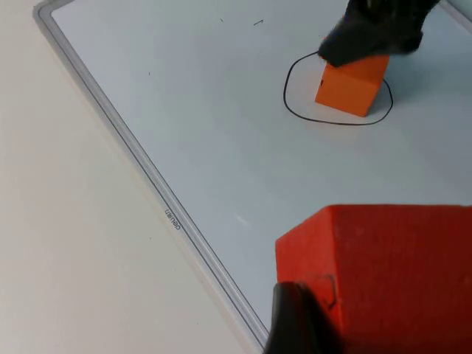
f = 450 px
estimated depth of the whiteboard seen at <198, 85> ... 45.4 cm.
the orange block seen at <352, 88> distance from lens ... 40.8 cm.
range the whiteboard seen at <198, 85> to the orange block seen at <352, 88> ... 15.0 cm.
